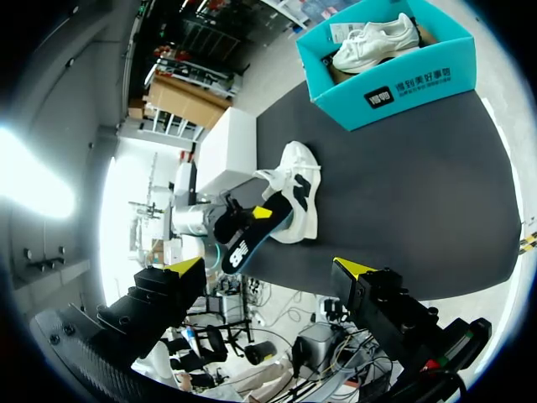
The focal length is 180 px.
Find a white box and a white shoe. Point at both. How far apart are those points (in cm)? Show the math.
White box: pixel (228, 151), depth ~ 63.9 cm
White shoe: pixel (297, 175), depth ~ 44.9 cm
Offset in the image plane ~ 25.4 cm
Depth offset = 63.9 - 44.9 = 19.0 cm
Distance = sqrt(offset in the image plane**2 + depth offset**2) = sqrt(25.4**2 + 19.0**2) = 31.7 cm
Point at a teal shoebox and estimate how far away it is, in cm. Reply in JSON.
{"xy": [383, 86], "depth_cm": 23.1}
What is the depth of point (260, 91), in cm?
241.3
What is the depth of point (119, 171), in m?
3.449
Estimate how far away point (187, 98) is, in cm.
277.9
